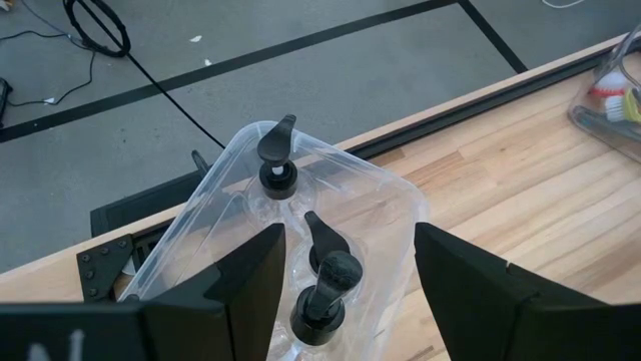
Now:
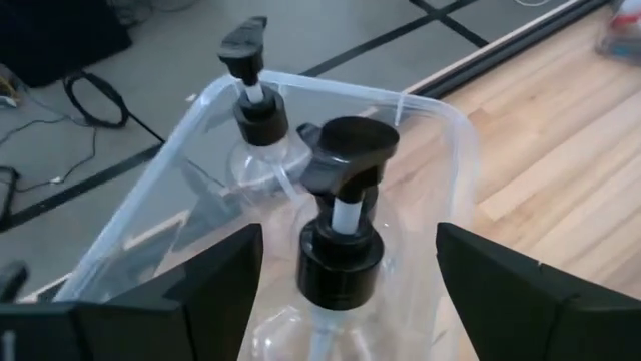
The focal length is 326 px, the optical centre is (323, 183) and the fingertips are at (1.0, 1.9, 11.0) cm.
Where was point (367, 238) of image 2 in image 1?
[334, 314]
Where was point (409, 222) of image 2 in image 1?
[377, 241]
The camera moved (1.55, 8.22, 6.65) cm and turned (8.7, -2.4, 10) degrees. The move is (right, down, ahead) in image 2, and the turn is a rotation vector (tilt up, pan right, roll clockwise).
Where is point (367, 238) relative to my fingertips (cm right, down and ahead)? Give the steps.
Same point in image 1: (334, 314)
Lens distortion: small
Without the rotation = (334, 314) rotated by (-8.7, 2.4, -10) degrees = (378, 371)
Shift in y = 371 - 238 = 133 px
Pixels from centre = 371 - 183 = 188 px
Depth = (focal length * move down - pixels from centre * move ahead) / shift = (326 * 8.22 - 188 * 6.65) / 133 = (2679.72 - 1250.2) / 133 = 1429.52 / 133 = 10.7 cm
Right of the camera = (x - centre x) * depth / focal length = (367 - 323) * 10.7 / 326 = 1.4 cm
Down from the camera = (y - centre y) * depth / focal length = (238 - 183) * 10.7 / 326 = 1.8 cm
Offset = (right, down, depth) - fingertips = (1.4, 1.8, 10.7) - (1.0, 1.9, 11.0) = (0.4, -0.1, -0.3) cm
Between the fingers? yes
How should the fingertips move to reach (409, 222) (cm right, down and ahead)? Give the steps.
Same point in image 1: (377, 241)
Lens distortion: small
Without the rotation = (377, 241) rotated by (-8.7, 2.4, -10) degrees = (408, 282)
Shift in y = 282 - 222 = 60 px
Pixels from centre = 282 - 183 = 99 px
Depth = (focal length * move down - pixels from centre * move ahead) / shift = (326 * 8.22 - 99 * 6.65) / 60 = (2679.72 - 658.35) / 60 = 2021.37 / 60 = 33.7 cm
Right of the camera = (x - centre x) * depth / focal length = (409 - 323) * 33.7 / 326 = 8.9 cm
Down from the camera = (y - centre y) * depth / focal length = (222 - 183) * 33.7 / 326 = 4.0 cm
Offset = (right, down, depth) - fingertips = (8.9, 4.0, 33.7) - (1.0, 1.9, 11.0) = (7.9, 2.1, 22.7) cm
Between the fingers? no
